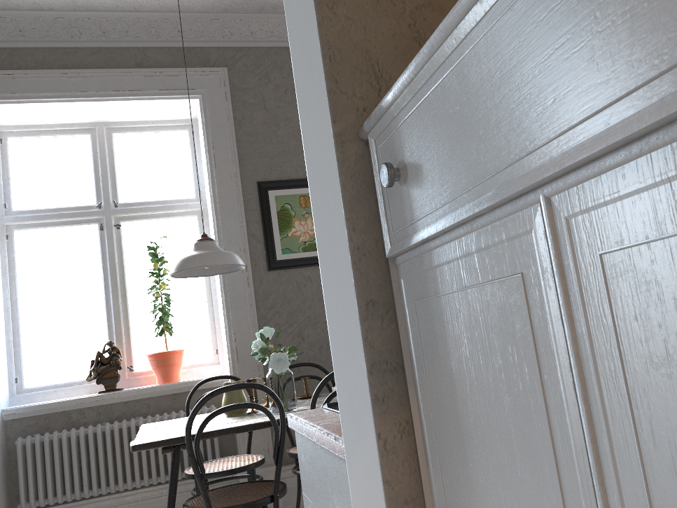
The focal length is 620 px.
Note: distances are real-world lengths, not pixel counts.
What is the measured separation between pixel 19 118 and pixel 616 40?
4525 mm

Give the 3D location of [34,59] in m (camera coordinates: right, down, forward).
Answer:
(-1.94, -1.25, 4.02)

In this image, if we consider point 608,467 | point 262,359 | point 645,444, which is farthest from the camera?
point 262,359

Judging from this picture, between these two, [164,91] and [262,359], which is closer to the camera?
[262,359]

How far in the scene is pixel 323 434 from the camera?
1229 mm

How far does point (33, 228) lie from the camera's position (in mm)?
4223

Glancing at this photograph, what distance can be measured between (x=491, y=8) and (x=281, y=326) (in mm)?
3743

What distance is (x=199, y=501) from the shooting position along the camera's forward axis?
265 cm

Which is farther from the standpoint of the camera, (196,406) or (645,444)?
(196,406)

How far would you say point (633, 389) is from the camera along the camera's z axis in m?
0.37

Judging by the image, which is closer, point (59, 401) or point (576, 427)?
point (576, 427)

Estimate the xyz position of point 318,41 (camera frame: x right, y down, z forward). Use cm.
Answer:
(-3, -28, 81)

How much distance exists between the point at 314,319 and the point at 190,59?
197 cm

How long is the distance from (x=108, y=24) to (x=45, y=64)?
0.48 metres

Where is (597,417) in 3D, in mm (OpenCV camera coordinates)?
(171, 107, 405)

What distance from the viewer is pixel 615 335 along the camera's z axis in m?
0.38

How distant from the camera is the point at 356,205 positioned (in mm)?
779

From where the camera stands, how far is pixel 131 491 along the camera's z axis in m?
3.89

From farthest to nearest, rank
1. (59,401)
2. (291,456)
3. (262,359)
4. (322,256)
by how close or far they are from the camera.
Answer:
(59,401)
(291,456)
(262,359)
(322,256)

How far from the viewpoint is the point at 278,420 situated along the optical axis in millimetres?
2707

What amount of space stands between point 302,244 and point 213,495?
1.90 meters

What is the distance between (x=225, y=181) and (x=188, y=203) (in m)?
0.47

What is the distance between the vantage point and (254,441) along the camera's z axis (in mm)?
3930
